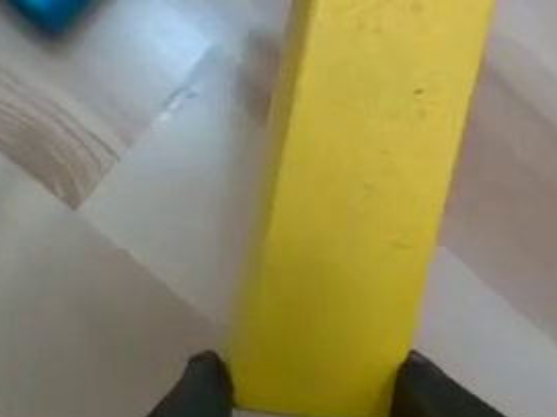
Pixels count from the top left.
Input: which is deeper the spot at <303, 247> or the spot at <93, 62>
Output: the spot at <93, 62>
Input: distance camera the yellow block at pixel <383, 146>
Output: roughly 93 mm
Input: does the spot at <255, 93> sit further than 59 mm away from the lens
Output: yes
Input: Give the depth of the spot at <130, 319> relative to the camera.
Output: roughly 131 mm
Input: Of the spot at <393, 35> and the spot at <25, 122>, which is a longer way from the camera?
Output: the spot at <25, 122>
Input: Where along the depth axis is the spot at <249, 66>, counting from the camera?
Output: roughly 137 mm
